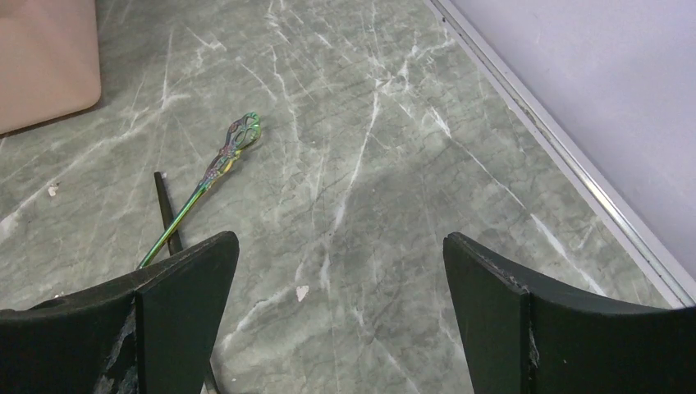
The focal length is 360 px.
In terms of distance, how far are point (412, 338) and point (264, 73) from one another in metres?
0.238

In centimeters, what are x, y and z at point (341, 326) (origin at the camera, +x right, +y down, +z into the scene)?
(-0.8, 7.4, 20.1)

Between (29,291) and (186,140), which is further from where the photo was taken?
(186,140)

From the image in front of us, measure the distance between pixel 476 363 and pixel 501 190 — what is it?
157mm

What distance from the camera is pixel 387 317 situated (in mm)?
203

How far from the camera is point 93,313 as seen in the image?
0.069 metres

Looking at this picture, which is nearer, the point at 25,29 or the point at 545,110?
the point at 25,29

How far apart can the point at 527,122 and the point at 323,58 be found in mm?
176

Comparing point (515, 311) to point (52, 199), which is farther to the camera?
point (52, 199)

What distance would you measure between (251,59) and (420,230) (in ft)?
0.692

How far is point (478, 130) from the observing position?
269 millimetres

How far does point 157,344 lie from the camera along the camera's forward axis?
8.8 centimetres

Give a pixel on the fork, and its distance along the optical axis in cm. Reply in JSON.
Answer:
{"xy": [234, 148], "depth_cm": 25.0}

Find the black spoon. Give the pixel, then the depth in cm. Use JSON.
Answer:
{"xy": [164, 205], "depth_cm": 23.6}

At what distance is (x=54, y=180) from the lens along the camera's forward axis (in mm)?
252

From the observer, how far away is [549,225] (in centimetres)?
22.9

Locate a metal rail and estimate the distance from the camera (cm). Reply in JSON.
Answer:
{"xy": [561, 152], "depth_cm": 25.8}

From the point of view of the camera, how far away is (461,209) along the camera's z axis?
0.236 meters

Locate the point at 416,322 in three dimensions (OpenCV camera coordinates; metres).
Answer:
(0.035, 0.072, 0.201)

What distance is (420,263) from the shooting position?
218 mm
